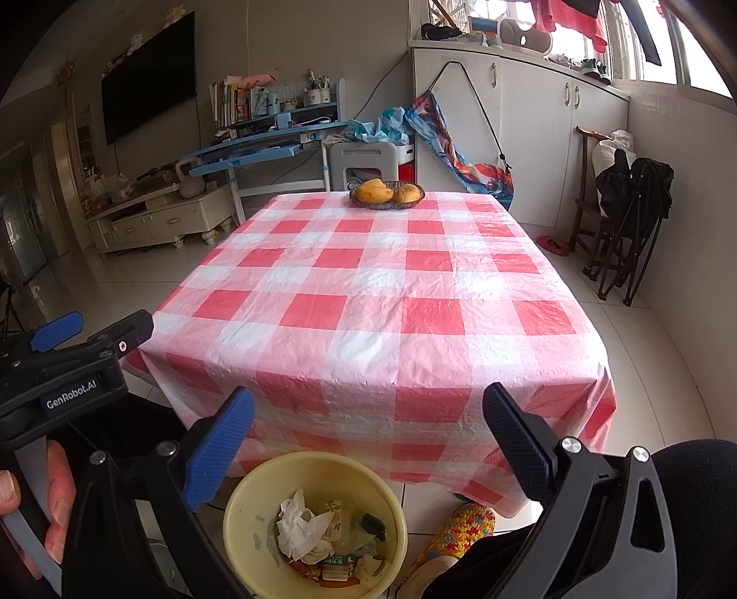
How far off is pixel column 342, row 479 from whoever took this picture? It's 35 centimeters away.
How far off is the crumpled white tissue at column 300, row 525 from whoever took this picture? It's 32 centimeters away.
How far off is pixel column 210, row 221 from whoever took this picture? It's 143 centimeters away.
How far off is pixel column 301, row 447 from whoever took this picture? It's 32 centimeters away.
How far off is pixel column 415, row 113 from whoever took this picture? It's 103 centimeters away.
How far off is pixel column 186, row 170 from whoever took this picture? It's 125 centimeters away.
